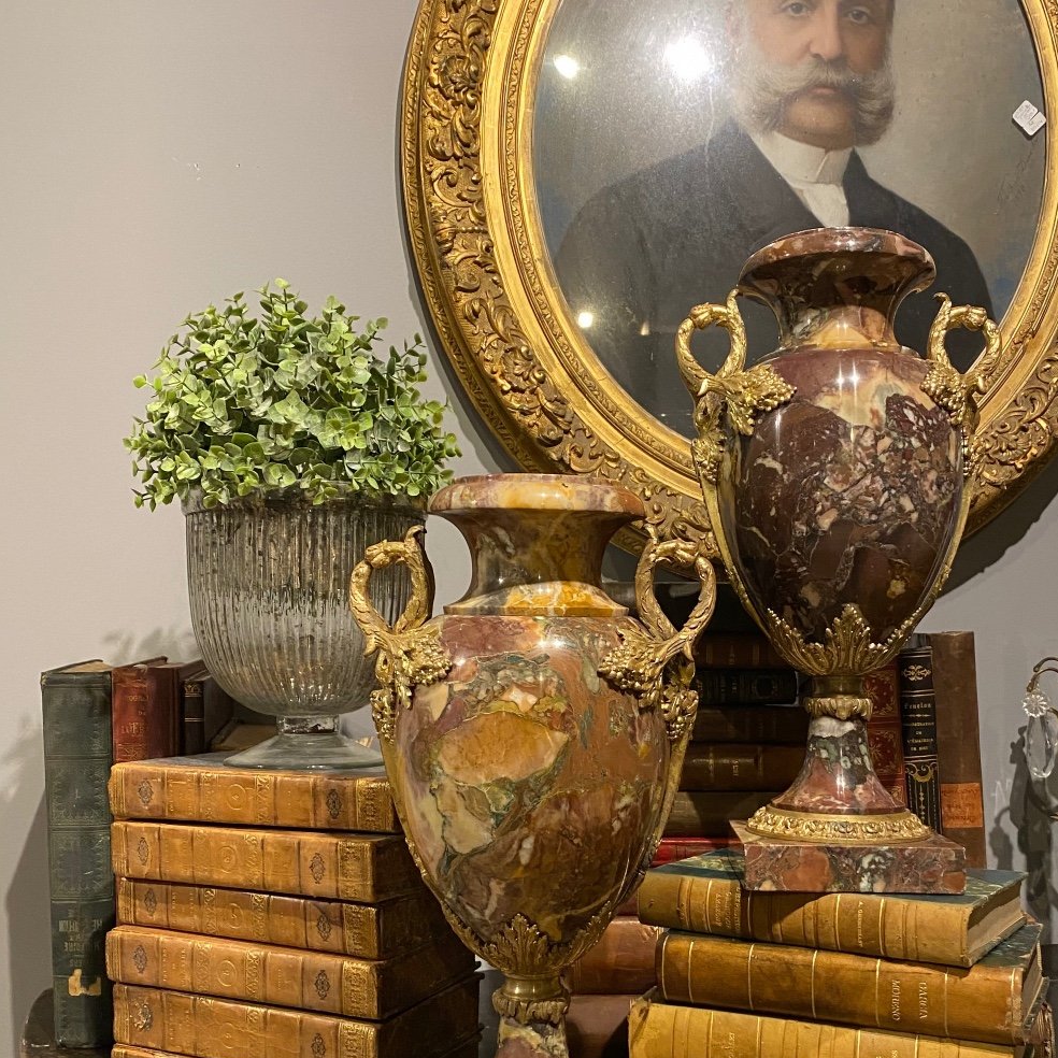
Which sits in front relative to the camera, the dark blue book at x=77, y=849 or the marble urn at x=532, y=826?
the marble urn
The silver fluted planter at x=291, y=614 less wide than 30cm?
yes
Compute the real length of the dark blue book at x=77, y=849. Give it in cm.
roughly 24.5cm
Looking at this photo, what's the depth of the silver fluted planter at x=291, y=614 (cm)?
roughly 118.7cm
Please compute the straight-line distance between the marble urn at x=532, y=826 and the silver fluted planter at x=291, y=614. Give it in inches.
roughly 11.1in
